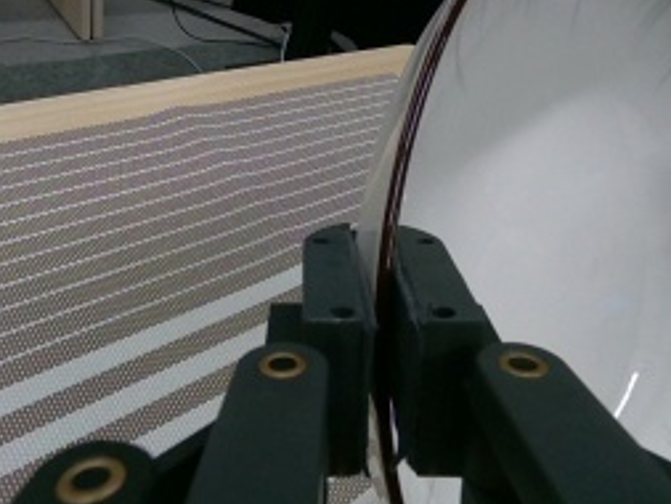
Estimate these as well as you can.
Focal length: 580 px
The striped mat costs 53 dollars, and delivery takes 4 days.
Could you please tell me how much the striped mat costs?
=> 53 dollars
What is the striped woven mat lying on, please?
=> A light wooden surface
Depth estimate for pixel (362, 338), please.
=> Approx. 8.0 centimetres.
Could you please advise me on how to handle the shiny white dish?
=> Grip it firmly but gently, and avoid dropping it
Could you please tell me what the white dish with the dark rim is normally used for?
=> Serving or holding food
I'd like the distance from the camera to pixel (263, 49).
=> Approx. 182.0 centimetres.
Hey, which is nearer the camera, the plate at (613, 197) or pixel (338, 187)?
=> The plate at (613, 197).
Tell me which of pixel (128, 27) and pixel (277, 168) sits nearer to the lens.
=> Pixel (277, 168).
